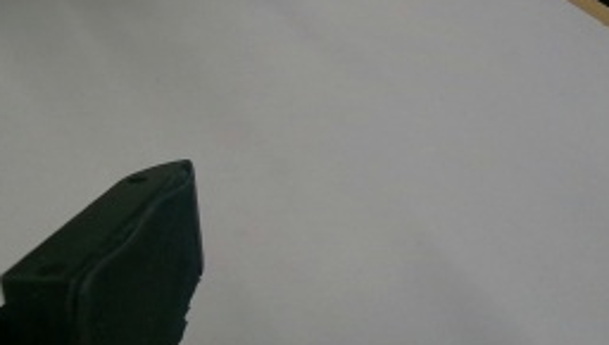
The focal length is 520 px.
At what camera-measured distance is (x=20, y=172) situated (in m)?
0.205

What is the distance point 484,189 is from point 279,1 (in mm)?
177

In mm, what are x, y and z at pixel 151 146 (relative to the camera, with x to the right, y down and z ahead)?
(-62, -11, 223)

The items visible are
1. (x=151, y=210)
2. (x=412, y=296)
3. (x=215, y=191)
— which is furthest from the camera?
(x=215, y=191)

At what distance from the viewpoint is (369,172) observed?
23.2 cm

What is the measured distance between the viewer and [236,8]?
31.1 cm

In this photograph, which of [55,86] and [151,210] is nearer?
[151,210]

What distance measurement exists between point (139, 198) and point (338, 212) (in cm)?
13.8

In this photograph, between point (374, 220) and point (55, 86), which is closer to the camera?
point (374, 220)

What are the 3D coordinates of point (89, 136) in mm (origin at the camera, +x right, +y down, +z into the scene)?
(-86, -15, 223)

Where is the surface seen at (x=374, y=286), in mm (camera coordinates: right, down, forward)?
(26, 42, 191)

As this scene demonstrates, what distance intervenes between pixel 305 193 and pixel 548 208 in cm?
11.5

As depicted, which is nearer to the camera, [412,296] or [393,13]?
[412,296]

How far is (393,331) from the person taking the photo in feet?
0.590

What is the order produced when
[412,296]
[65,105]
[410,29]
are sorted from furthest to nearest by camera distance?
[410,29]
[65,105]
[412,296]

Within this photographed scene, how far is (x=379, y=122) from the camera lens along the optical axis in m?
0.257

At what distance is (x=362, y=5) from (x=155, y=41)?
13.9 centimetres

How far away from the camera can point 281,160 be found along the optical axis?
229 millimetres

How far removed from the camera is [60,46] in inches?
10.23

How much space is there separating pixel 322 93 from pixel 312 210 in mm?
78

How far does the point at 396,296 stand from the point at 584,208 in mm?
115

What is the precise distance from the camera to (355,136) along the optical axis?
0.812 ft

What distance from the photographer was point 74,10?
0.927ft
